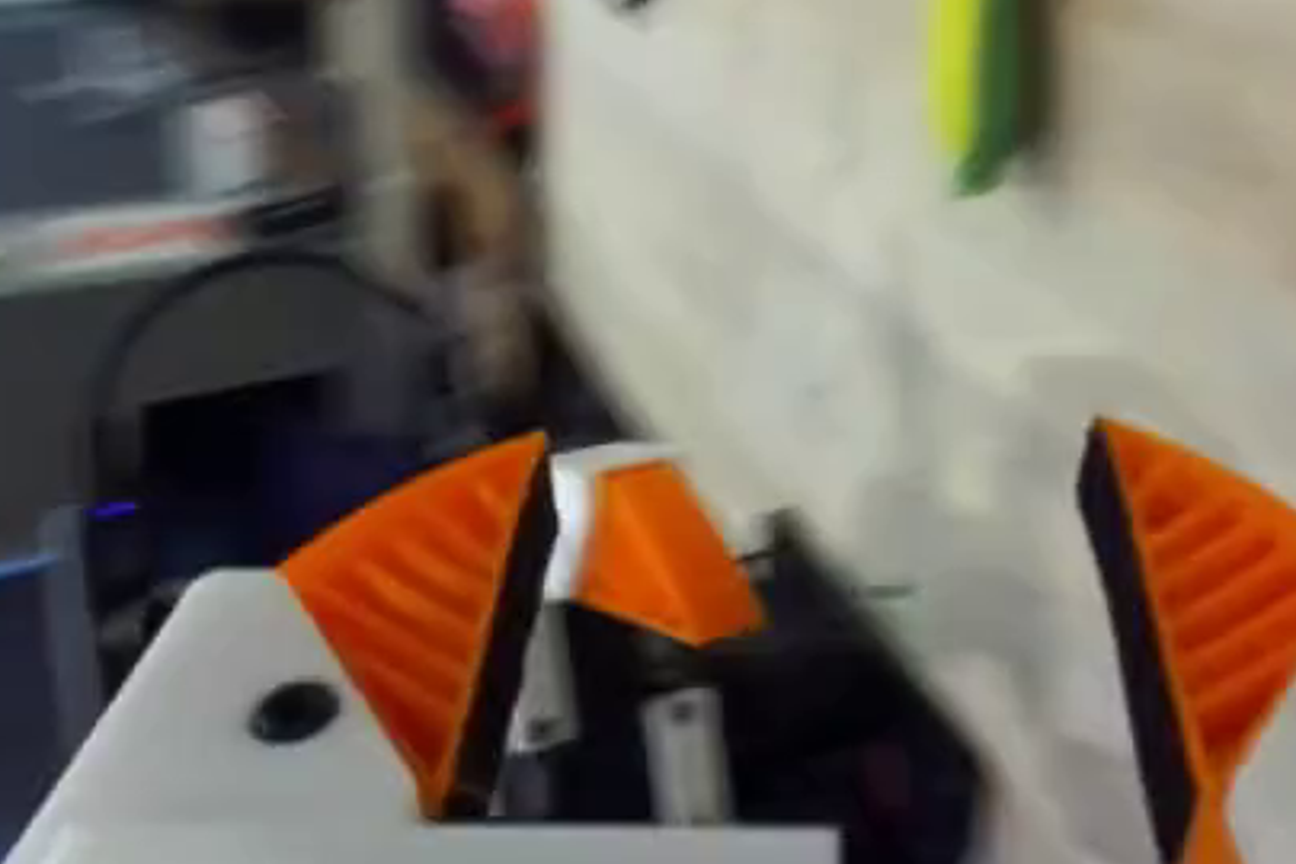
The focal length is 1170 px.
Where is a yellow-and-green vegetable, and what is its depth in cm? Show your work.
Position in the image: (977, 20)
Endpoints: (932, 42), (1028, 44)
Apparent size = sqrt((1028 - 932)^2 + (44 - 42)^2) = 96 px
Actual size: about 3.1 cm
Distance = focal length * actual size / apparent size = 1170 * 3.1 / 96 = 37.8 cm
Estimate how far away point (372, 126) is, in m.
2.247
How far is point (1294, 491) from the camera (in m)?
0.321
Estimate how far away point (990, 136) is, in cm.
37.6
